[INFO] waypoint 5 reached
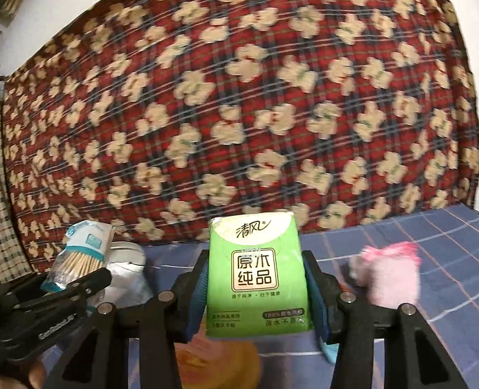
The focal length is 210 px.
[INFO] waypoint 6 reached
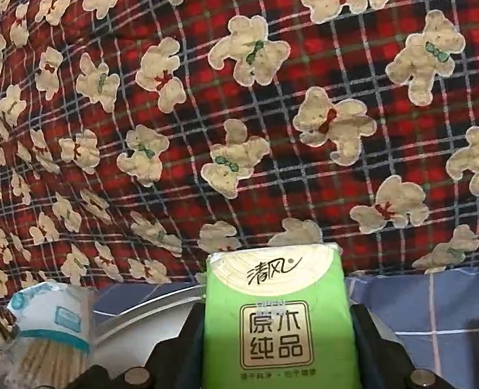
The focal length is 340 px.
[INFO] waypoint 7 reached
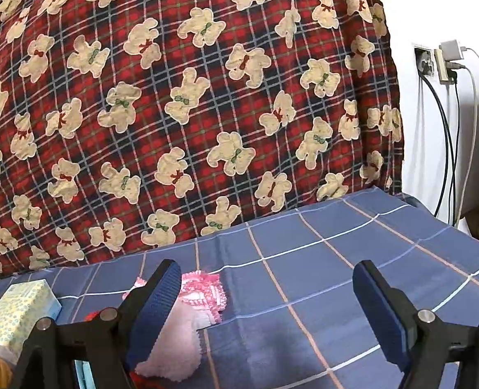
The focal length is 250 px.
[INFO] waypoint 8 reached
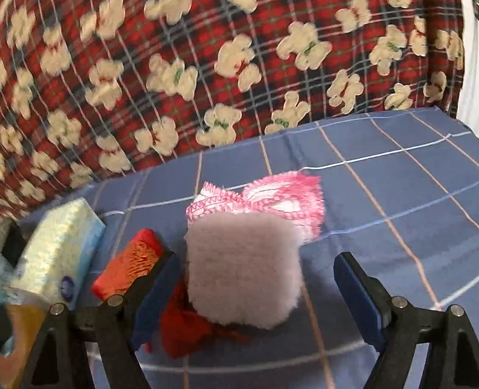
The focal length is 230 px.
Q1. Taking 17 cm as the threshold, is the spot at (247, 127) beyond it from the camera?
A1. Yes.

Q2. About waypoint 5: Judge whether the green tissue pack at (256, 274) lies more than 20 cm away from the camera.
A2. No.

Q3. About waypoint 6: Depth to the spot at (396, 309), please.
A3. 27.7 cm.

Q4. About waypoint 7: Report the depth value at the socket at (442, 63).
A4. 41.3 cm.

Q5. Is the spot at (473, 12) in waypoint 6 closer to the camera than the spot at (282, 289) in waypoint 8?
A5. No.

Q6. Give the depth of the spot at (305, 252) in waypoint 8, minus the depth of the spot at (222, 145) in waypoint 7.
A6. -22.1 cm.

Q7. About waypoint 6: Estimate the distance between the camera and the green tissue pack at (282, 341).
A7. 9.3 cm.

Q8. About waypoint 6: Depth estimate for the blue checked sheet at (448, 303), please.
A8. 25.7 cm.

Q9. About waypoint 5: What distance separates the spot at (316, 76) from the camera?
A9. 34.4 cm.

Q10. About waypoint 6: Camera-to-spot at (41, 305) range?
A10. 16.9 cm.

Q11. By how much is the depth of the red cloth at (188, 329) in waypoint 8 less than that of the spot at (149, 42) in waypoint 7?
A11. 19.0 cm.

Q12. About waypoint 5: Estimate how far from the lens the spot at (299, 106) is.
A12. 36.5 cm.

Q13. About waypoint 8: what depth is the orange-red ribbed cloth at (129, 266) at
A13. 15.8 cm.

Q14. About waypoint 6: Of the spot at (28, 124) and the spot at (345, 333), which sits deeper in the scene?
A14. The spot at (28, 124).

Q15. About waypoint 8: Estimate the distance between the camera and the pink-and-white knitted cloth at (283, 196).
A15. 15.4 cm.

